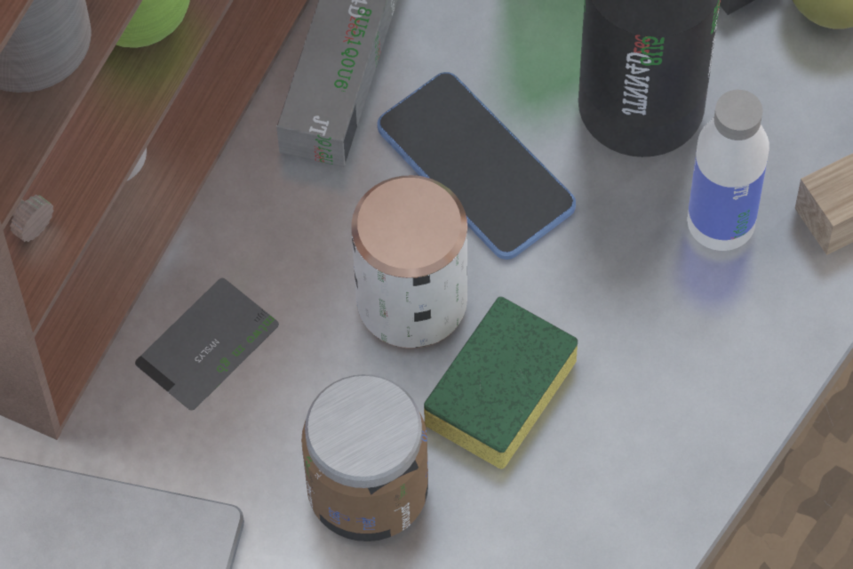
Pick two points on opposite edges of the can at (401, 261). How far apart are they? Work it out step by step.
Actual size ~ 7.2 cm
Opposite edges: (354, 261), (466, 261)
Apparent size = 466 - 354 = 112 px
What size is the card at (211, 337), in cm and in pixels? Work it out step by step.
Actual size ~ 8.5 cm
Opposite edges: (162, 387), (250, 299)
Apparent size = sqrt((250 - 162)**2 + (387 - 299)**2) = 124 px
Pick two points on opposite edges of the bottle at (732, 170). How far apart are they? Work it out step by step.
Actual size ~ 4.5 cm
Opposite edges: (695, 164), (763, 175)
Apparent size = sqrt((763 - 695)**2 + (175 - 164)**2) = 69 px
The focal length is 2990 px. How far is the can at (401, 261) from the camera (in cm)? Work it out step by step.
Distance from the camera = focal length * actual size / apparent size = 2990 * 7.2 / 112 = 192.2 cm
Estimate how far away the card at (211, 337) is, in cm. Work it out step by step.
Distance from the camera = focal length * actual size / apparent size = 2990 * 8.5 / 124 = 205.0 cm
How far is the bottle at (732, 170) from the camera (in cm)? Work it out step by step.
Distance from the camera = focal length * actual size / apparent size = 2990 * 4.5 / 69 = 195.0 cm
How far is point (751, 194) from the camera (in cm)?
195.4
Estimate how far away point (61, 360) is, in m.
1.977
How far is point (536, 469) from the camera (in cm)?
194.4
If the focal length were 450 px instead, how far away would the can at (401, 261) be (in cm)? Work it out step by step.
Distance from the camera = focal length * actual size / apparent size = 450 * 7.2 / 112 = 28.9 cm
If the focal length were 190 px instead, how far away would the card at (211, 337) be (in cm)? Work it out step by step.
Distance from the camera = focal length * actual size / apparent size = 190 * 8.5 / 124 = 13.0 cm
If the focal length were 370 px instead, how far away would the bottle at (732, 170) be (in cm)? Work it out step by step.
Distance from the camera = focal length * actual size / apparent size = 370 * 4.5 / 69 = 24.1 cm
